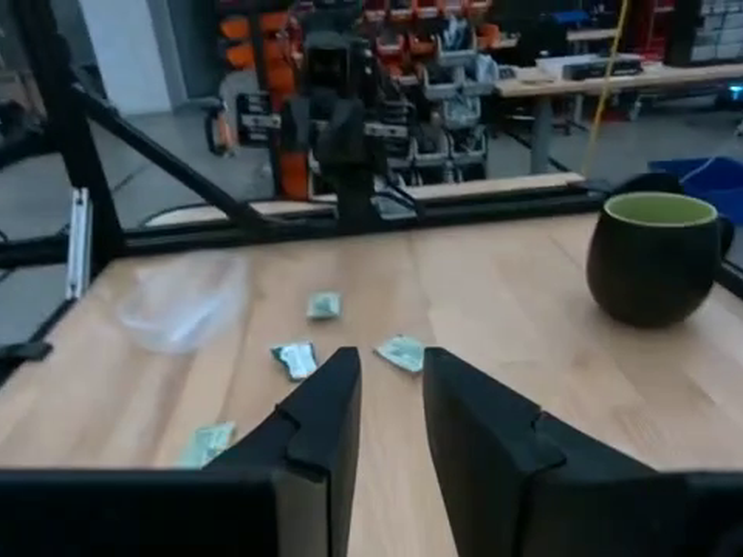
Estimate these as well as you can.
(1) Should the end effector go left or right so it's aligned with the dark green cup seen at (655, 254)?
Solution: right
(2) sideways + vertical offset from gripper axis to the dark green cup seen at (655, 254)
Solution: right by 0.249 m and down by 0.067 m
